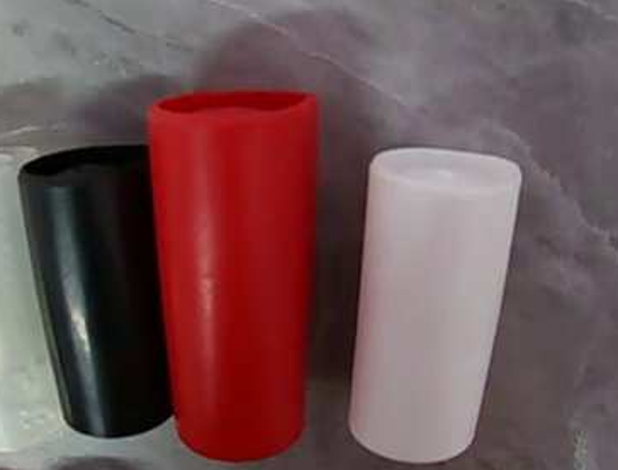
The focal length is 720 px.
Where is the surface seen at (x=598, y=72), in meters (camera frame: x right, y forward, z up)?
(0.032, 0.073, 0.018)

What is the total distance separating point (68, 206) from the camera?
72 millimetres

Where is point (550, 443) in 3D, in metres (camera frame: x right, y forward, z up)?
(0.032, 0.088, -0.027)

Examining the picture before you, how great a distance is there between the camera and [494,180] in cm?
6.8

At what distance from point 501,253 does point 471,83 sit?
19 millimetres

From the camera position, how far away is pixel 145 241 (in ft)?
0.246

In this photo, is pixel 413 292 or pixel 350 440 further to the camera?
pixel 350 440

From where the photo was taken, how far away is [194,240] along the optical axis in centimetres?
6.9

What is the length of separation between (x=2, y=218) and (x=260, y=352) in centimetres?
3.4

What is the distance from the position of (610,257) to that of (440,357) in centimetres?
2.5

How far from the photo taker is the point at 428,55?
2.94 inches

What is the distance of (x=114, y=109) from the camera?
8.1cm

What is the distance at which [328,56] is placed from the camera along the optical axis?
7.6 cm

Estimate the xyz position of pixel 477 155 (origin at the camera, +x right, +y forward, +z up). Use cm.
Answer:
(1.8, 7.5, 0.9)

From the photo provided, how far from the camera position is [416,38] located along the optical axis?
7.4 cm

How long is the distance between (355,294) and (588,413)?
3.5 cm

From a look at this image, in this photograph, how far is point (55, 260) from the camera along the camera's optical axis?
7.4cm

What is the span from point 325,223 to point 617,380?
0.139 feet

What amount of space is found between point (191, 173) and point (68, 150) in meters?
0.020
